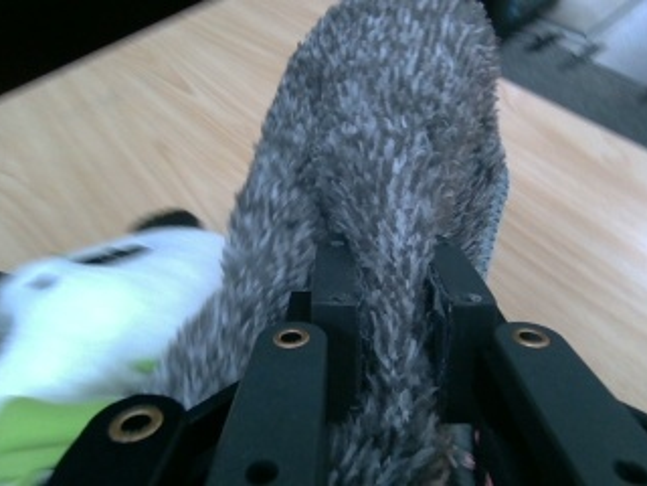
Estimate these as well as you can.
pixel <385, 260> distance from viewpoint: 0.085 m
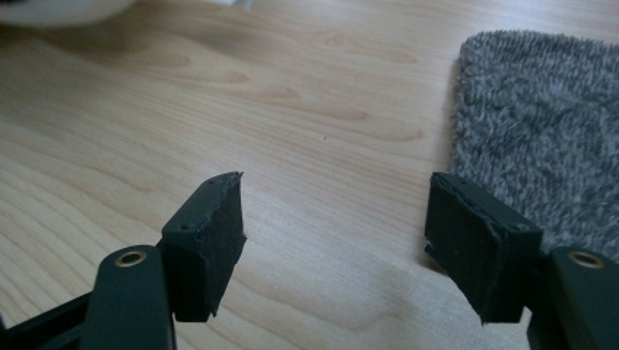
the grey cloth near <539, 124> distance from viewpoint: 0.151 m
